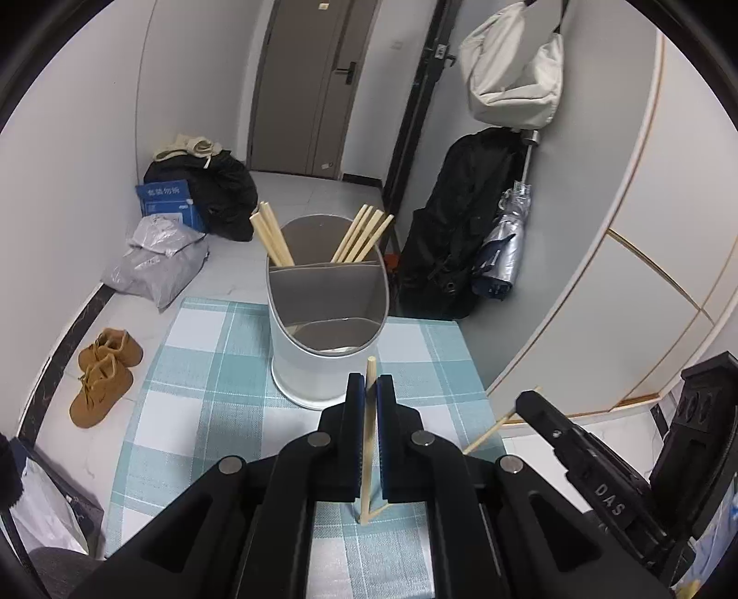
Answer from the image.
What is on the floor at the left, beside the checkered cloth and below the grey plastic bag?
It is a pair of brown shoes.
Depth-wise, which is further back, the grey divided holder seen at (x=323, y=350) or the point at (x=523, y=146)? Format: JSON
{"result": "point at (x=523, y=146)"}
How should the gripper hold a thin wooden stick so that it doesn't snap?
Close the jaws gently around the stick and use only enough force to keep it from slipping.
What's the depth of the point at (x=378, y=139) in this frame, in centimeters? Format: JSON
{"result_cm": 206.1}
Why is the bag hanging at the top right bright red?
The bag hanging at the top right isn't red; it is an off-white colour.
